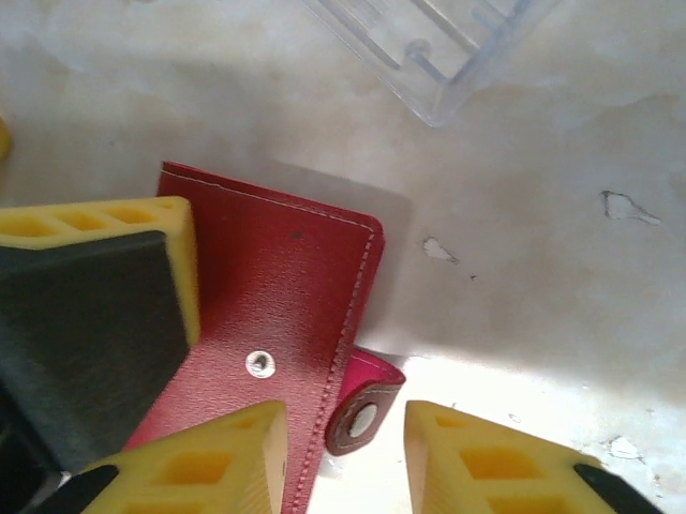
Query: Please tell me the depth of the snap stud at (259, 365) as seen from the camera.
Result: roughly 13.3cm
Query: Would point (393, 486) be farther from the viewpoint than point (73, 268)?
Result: yep
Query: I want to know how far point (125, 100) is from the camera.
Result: roughly 14.6cm
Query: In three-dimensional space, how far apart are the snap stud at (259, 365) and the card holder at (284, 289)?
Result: roughly 2.7cm
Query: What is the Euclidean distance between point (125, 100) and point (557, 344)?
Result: roughly 16.3cm
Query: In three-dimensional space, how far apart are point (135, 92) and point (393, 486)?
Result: roughly 16.3cm
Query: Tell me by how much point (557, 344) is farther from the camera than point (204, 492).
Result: roughly 6.6cm
